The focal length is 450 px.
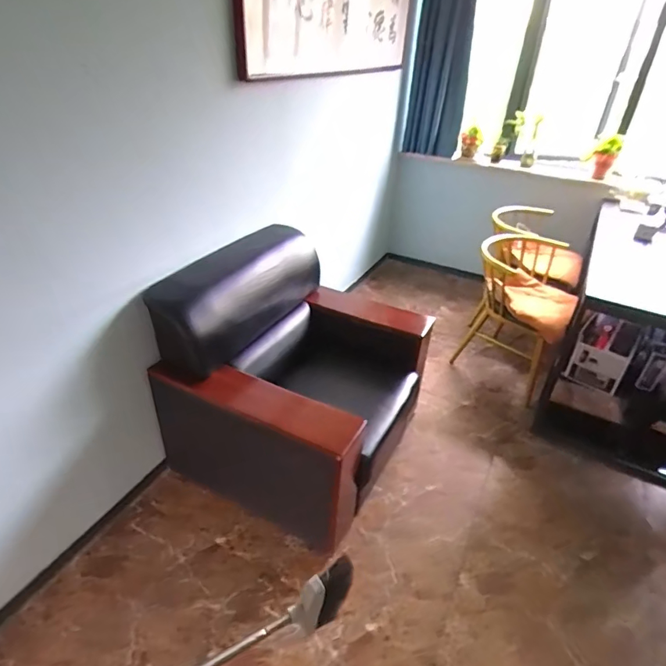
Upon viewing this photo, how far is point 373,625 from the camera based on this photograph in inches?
54.96

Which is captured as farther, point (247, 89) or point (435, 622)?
point (247, 89)

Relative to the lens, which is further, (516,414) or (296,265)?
(516,414)

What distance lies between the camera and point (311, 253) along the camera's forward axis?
199.4 cm

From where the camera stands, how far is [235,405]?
1536 millimetres

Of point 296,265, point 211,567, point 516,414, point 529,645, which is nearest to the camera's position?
point 529,645

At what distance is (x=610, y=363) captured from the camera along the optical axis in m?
1.716

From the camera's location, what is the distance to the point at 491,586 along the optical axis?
4.879ft

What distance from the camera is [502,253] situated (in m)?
2.383

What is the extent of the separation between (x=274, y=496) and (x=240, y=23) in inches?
56.84

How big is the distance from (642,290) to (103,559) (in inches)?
92.25

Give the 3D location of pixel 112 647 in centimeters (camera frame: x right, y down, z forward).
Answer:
(-64.5, 92.1, 132.2)

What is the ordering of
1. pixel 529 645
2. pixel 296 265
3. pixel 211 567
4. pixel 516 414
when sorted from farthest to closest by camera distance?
pixel 516 414
pixel 296 265
pixel 211 567
pixel 529 645

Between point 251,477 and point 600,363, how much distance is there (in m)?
1.377

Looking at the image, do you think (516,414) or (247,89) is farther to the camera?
(516,414)

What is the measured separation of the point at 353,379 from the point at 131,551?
1028mm

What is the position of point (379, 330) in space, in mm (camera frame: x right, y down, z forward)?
(197, -9, 1926)

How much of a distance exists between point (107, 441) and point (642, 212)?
276.7 cm

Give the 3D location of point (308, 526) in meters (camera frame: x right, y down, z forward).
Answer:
(-0.084, 0.673, 1.568)

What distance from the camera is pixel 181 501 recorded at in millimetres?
1687

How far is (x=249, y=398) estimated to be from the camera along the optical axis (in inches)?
60.90

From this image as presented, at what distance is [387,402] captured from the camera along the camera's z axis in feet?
5.854

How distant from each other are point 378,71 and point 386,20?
0.259 m
